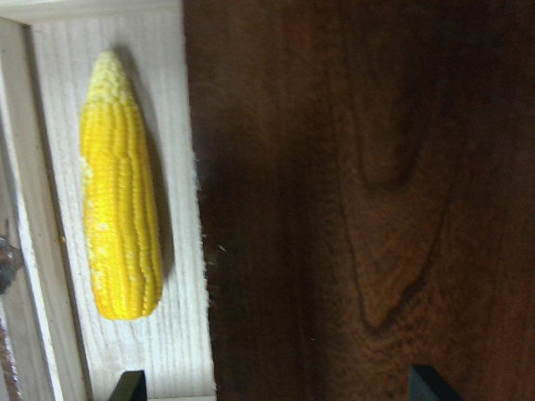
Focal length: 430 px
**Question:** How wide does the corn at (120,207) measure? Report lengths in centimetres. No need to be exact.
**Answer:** approximately 4cm

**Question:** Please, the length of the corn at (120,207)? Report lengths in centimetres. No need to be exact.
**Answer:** approximately 18cm

